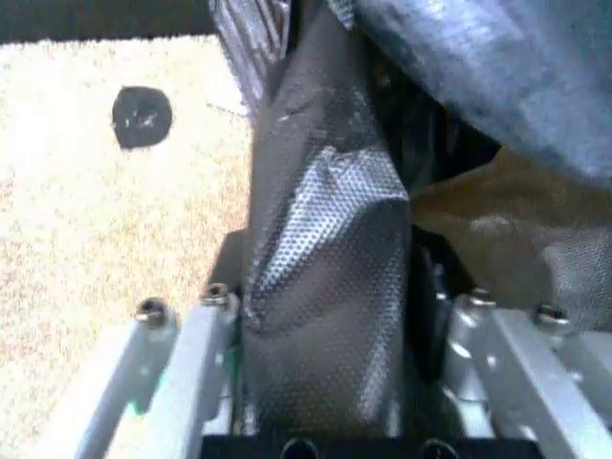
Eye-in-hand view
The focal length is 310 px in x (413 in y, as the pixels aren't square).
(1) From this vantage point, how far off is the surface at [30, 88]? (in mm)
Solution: Close to 316 millimetres.
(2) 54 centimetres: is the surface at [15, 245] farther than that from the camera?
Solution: no
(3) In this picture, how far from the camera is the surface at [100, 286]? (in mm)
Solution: 290 millimetres from the camera.
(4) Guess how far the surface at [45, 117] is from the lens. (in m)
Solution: 0.315 metres.
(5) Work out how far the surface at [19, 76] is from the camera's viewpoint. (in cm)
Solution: Approximately 31.5 centimetres.
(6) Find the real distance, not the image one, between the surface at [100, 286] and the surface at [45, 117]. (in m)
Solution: About 0.149 metres.
